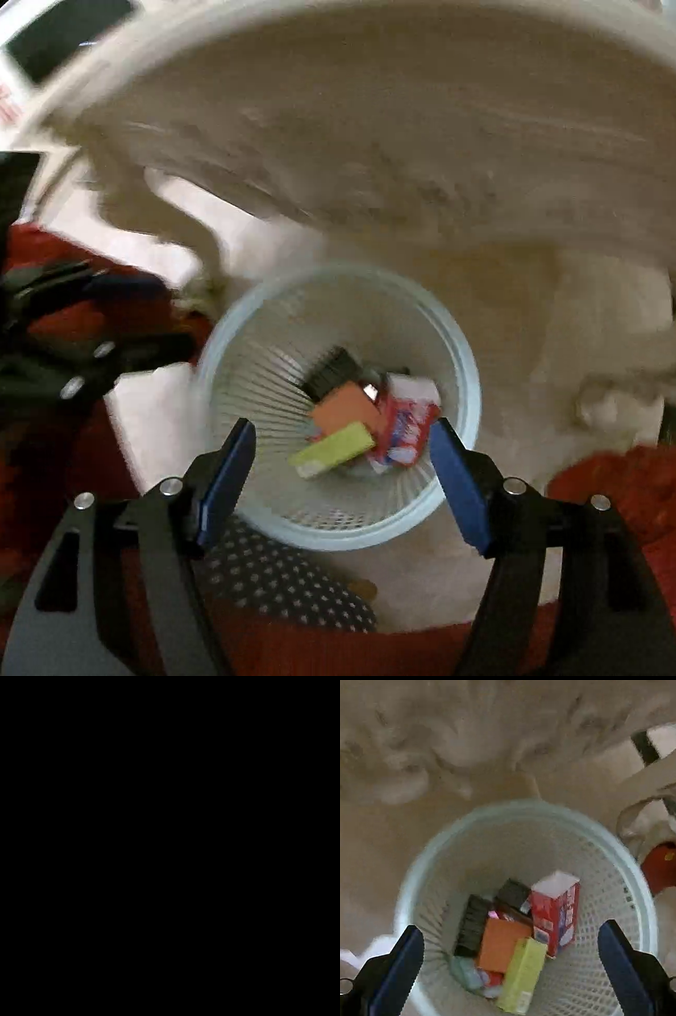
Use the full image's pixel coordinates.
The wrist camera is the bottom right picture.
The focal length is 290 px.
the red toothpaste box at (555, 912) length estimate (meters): 0.109
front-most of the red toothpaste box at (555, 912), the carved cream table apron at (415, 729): carved cream table apron
